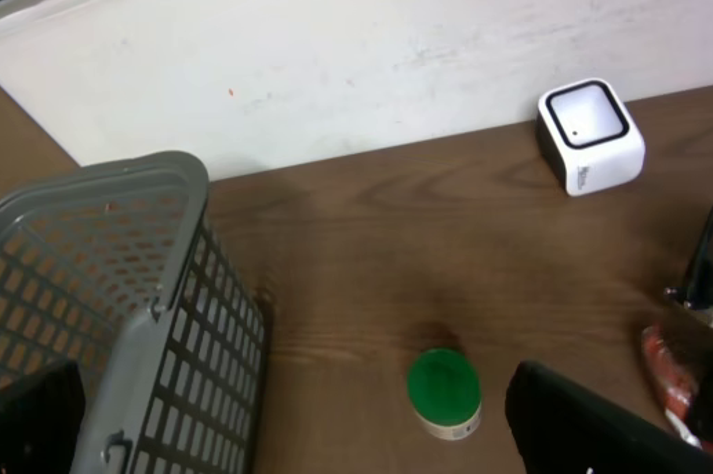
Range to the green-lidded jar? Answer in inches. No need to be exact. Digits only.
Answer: 16
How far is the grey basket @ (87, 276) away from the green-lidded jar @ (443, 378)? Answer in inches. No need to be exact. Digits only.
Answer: 17
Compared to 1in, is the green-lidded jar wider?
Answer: yes
